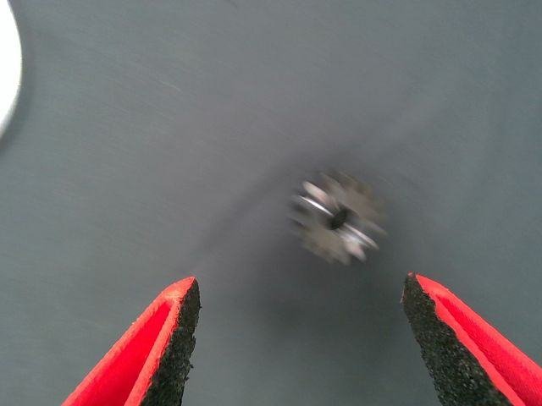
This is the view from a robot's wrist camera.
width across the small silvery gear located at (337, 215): 5.2 centimetres.
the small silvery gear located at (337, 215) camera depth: 17.9 centimetres.
